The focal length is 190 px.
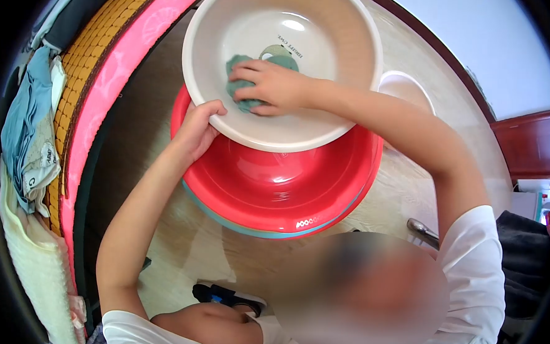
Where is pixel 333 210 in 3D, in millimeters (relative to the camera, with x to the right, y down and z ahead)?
(106, 71, 334)

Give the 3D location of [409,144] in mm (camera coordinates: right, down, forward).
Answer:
(186, -40, 214)

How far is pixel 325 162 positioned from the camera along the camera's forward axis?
47.7 cm

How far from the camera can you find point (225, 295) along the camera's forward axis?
0.573 m

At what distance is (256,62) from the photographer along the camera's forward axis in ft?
1.007

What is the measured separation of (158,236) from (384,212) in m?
0.888

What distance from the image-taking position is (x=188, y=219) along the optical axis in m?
0.638

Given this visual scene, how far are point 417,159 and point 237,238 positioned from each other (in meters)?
0.608

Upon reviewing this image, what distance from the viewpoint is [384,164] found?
0.658 m

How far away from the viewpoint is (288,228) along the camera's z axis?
32.1 cm

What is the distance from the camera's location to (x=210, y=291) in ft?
1.864

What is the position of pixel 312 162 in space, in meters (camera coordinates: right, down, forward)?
(0.097, -0.026, 0.492)

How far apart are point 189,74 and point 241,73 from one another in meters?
0.101

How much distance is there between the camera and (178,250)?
0.599m

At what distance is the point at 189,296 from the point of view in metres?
0.563
